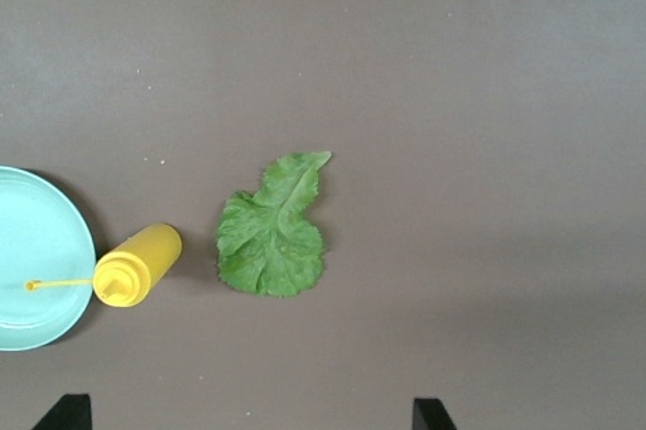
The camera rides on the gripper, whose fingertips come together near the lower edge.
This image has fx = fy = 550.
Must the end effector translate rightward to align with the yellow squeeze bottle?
No.
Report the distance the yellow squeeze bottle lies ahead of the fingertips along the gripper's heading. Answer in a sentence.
Moving straight along its axis, the tool tip reaches the level of the yellow squeeze bottle after 0.277m.
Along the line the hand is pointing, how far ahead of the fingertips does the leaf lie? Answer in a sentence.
The along-axis distance from the fingertips to the leaf works out to 0.413m.
